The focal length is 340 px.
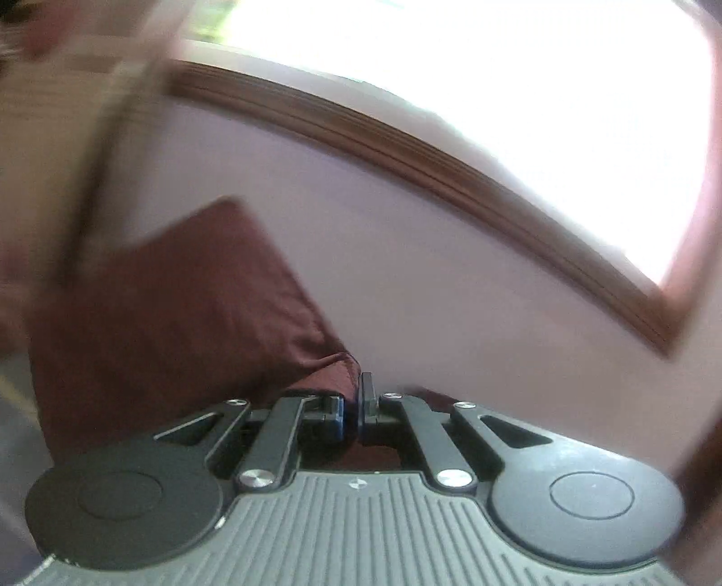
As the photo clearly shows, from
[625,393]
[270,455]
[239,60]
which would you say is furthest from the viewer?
[625,393]

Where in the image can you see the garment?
(181, 325)

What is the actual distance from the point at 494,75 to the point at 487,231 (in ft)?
1.080

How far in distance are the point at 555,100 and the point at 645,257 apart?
1.289 feet

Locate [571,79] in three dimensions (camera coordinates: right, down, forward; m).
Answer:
(0.438, -0.466, 0.472)

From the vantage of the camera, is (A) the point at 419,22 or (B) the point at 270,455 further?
(A) the point at 419,22

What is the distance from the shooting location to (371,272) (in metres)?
0.538

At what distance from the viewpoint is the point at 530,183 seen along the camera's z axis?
540 mm

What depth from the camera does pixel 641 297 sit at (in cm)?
50.8

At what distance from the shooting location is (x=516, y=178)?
0.508m

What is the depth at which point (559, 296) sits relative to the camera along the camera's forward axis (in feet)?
1.726

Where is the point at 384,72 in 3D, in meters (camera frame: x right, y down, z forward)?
(0.046, -0.438, 0.525)

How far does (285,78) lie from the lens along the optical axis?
0.456 metres

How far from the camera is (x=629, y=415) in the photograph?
1.907ft

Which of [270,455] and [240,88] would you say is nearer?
[270,455]

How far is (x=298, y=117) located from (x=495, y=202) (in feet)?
1.124

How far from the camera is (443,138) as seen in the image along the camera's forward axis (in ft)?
1.607
